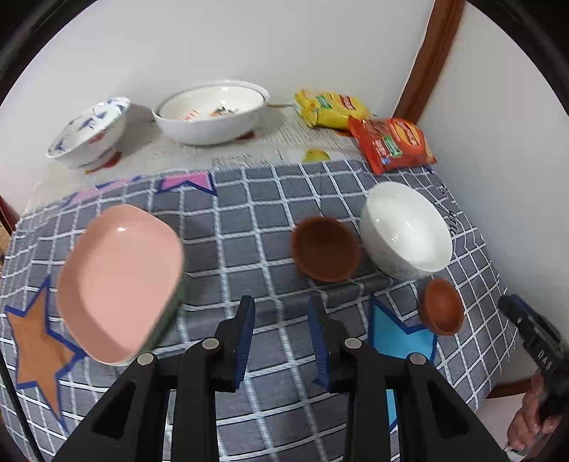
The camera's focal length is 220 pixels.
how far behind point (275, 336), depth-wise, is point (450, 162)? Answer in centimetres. 24.1 cm.
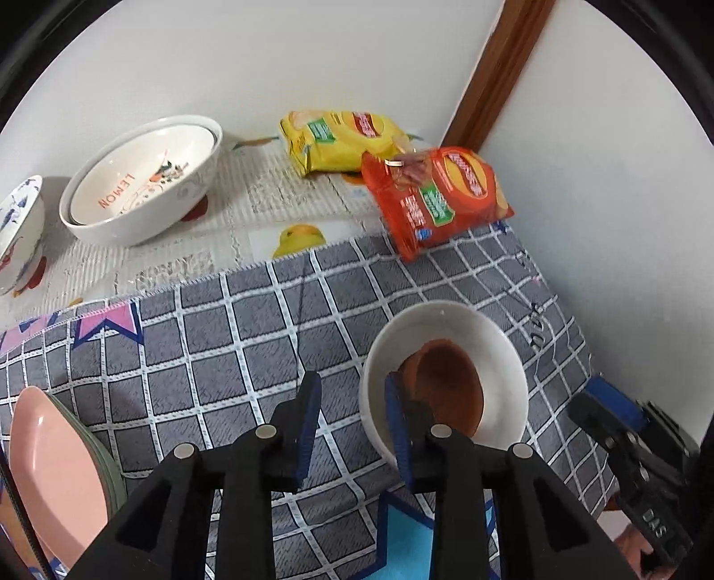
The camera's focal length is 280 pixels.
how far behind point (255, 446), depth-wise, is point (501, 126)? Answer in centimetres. 31.1 cm.
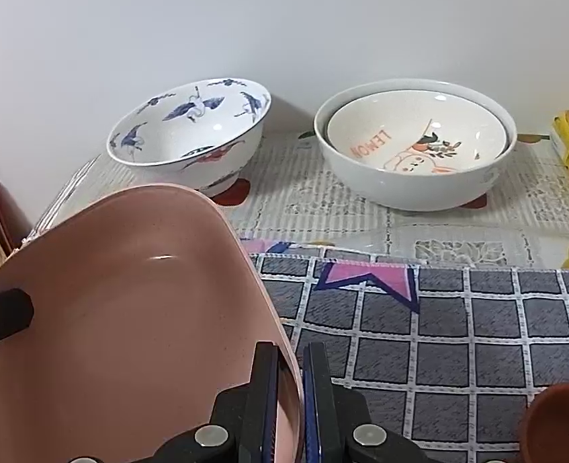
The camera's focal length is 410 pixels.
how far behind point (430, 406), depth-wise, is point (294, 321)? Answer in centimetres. 6.1 cm.
